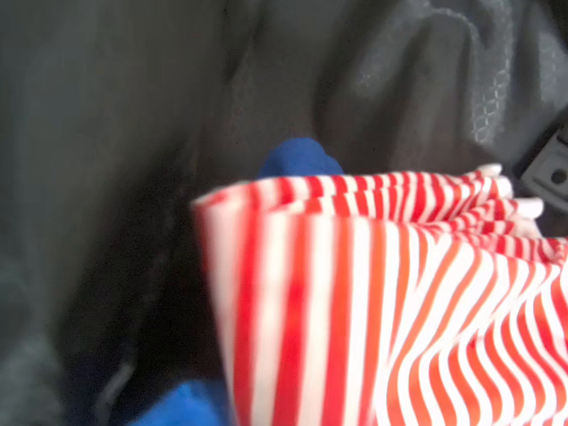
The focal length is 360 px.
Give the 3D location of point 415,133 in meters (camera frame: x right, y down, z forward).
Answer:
(0.057, -0.031, 0.154)

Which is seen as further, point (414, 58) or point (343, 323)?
point (414, 58)

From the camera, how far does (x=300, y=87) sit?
0.16 m

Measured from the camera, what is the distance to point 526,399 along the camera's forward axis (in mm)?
123

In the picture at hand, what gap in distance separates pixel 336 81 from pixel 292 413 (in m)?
0.13

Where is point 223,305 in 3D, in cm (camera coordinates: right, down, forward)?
(-1.4, 2.0, 8.2)

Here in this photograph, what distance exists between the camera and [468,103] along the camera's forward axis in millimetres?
153

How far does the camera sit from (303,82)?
0.16 meters

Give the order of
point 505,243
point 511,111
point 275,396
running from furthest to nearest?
1. point 511,111
2. point 505,243
3. point 275,396

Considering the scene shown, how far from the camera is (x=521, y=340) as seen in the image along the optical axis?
0.440 ft

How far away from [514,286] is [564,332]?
36mm

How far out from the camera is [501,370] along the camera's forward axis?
0.13m

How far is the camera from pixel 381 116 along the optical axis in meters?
0.16

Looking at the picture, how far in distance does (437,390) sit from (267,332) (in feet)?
0.27

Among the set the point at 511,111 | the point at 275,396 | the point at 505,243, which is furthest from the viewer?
the point at 511,111

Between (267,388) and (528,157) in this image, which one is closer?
(267,388)

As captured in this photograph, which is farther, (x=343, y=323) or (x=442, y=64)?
(x=442, y=64)

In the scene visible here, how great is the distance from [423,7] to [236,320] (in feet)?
0.45

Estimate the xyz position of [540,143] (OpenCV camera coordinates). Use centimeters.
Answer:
(11.7, -2.9, 16.0)

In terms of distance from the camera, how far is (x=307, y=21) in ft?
0.51

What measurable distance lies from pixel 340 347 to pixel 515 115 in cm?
13.6

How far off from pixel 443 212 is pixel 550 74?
0.251ft

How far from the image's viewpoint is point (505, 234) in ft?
0.46
